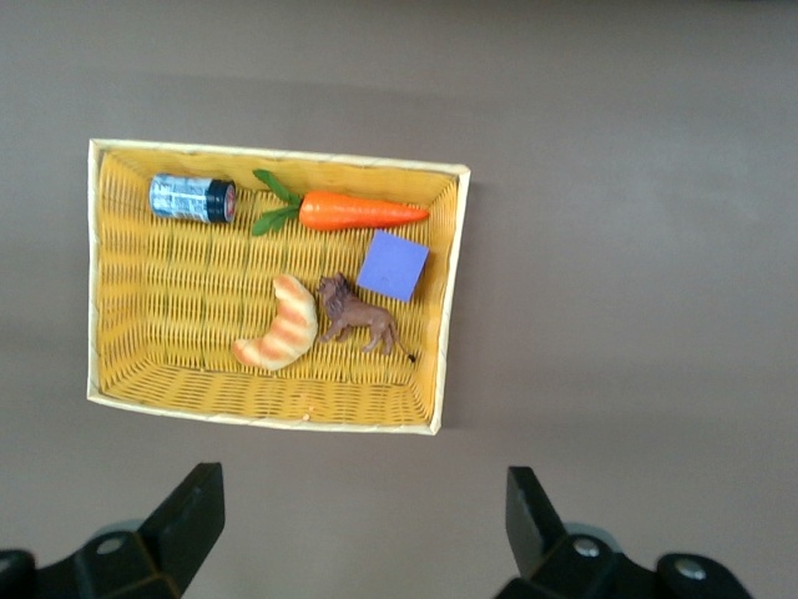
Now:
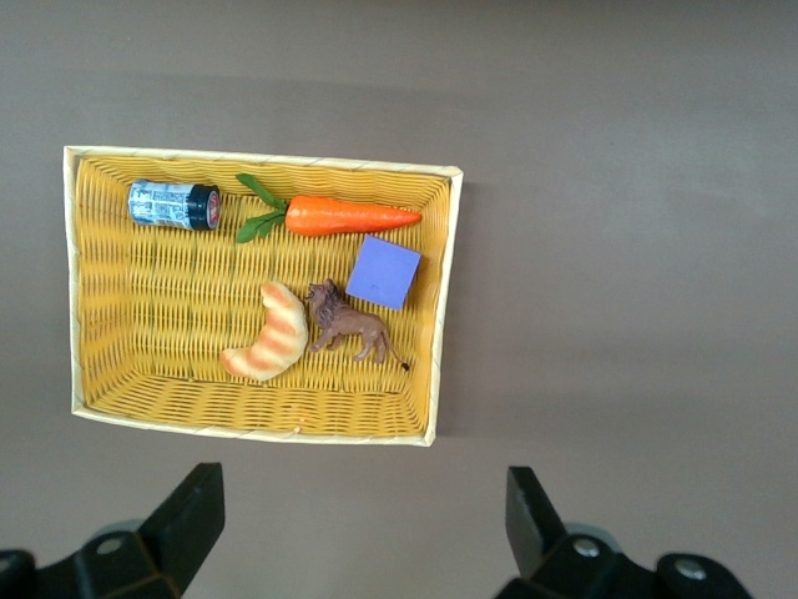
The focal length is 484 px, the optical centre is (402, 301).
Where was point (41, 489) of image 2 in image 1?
[52, 476]
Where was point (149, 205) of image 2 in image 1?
[169, 197]
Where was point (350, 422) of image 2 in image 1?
[358, 411]
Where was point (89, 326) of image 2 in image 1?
[106, 314]
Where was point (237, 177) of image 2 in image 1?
[254, 173]
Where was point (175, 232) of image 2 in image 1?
[191, 225]
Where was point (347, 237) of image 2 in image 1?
[357, 232]
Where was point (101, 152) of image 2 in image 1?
[125, 146]
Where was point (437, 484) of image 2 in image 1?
[440, 476]
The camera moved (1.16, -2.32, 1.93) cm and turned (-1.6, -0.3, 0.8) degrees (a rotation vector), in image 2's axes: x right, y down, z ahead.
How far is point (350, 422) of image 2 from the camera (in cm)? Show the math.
Match in image 1: (358, 411)
Lens distortion: small
With the camera's turn undone = (358, 411) rotated by (1.6, 0.3, -0.8) degrees = (362, 397)
Disparity in y = 397 − 422 = -25 px
Pixels from centre = 397 − 301 = 96 px
Depth = (focal length × move down − pixels from centre × move ahead) / disparity = (484 × (-2.32) − 96 × 1.93) / (-25) = (-1122.88 − 185.28) / (-25) = -1308.16 / (-25) = 52.3 cm
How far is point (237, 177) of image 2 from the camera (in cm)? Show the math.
Match in image 1: (254, 173)
Lens distortion: small
With the camera's turn undone = (254, 173) rotated by (1.6, 0.3, -0.8) degrees = (254, 161)
Disparity in x = 254 − 237 = 17 px
Pixels from centre = 254 − 402 = -148 px
Depth = (focal length × move right − pixels from centre × move ahead) / disparity = (484 × 1.16 − (-148) × 1.93) / 17 = (561.44 − (-285.64)) / 17 = 847.08 / 17 = 49.8 cm
